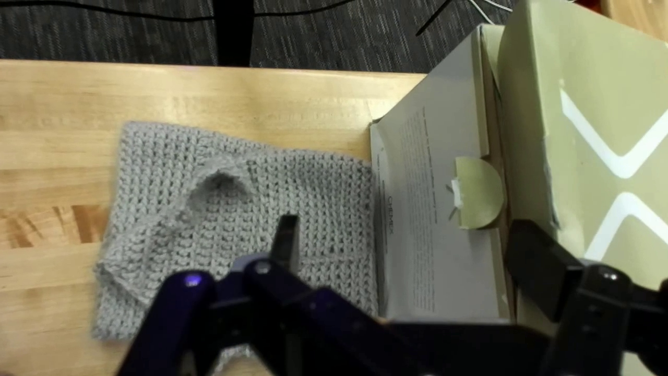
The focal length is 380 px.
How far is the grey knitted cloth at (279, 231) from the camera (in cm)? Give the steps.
Actual size: about 18.2 cm
Opposite edges: (106, 231), (373, 231)
Apparent size = 373 - 106 = 267 px
Depth = focal length * actual size / apparent size = 380 * 18.2 / 267 = 25.9 cm
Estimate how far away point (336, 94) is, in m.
0.319
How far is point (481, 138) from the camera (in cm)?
16.6
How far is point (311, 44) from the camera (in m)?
1.309
